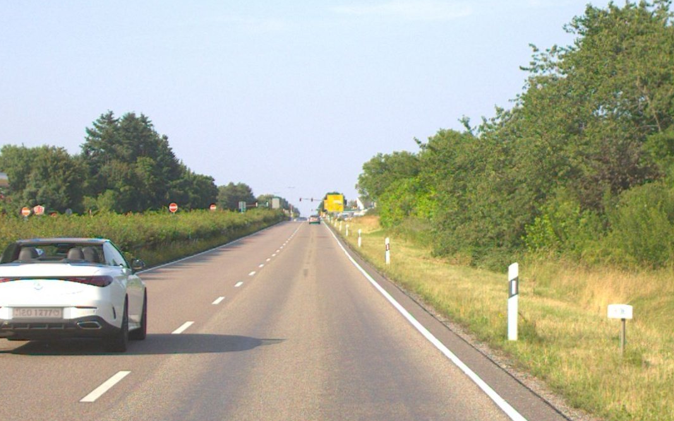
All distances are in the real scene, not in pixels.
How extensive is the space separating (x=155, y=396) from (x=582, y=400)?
3.86 meters

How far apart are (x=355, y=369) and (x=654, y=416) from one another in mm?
6468

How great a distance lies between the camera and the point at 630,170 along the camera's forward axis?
7596 cm

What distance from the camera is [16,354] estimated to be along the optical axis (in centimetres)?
2557

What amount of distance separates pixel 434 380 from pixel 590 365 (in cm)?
283

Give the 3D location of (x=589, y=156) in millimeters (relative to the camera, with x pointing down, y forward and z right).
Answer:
(-1914, 78013, 9077)

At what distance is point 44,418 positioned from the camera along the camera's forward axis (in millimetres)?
17018

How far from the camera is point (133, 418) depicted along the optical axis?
17.0 meters

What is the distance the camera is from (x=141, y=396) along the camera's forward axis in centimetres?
1924

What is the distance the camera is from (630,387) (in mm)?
20640

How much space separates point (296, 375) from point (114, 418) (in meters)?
5.16

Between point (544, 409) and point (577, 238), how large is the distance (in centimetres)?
5064

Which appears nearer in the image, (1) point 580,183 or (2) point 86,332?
(2) point 86,332

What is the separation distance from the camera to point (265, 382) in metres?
21.0

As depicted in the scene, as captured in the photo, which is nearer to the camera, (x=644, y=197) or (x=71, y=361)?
(x=71, y=361)

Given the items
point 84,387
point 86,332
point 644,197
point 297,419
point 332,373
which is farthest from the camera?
point 644,197

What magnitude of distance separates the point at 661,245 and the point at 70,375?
146ft

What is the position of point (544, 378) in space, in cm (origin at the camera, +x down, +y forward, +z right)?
(174, 2249, 216)

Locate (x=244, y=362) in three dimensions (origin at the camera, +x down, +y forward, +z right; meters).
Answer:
(1.69, 24.21, -1.03)

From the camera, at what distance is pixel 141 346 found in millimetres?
26984

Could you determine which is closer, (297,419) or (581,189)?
(297,419)

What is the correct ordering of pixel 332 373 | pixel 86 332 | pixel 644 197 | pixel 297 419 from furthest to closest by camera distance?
pixel 644 197 → pixel 86 332 → pixel 332 373 → pixel 297 419

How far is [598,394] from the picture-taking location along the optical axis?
775 inches
